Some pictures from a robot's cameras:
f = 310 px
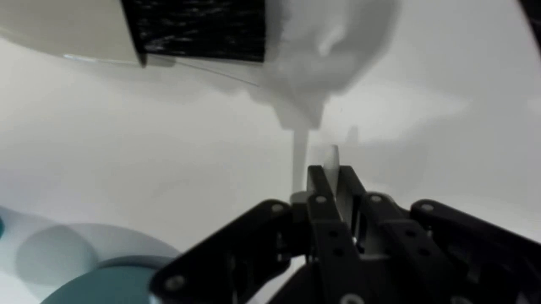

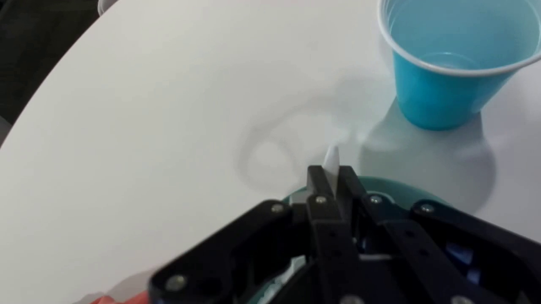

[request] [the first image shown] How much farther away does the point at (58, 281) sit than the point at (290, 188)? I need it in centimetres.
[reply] 6.6 cm
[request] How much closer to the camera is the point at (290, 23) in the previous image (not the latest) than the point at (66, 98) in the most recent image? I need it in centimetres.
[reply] 27.0 cm
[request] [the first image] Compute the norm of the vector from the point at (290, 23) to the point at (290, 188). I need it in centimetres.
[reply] 11.9 cm
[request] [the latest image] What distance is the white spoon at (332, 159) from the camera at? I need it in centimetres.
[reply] 17.1 cm
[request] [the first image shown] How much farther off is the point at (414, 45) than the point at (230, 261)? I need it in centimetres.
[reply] 8.3 cm
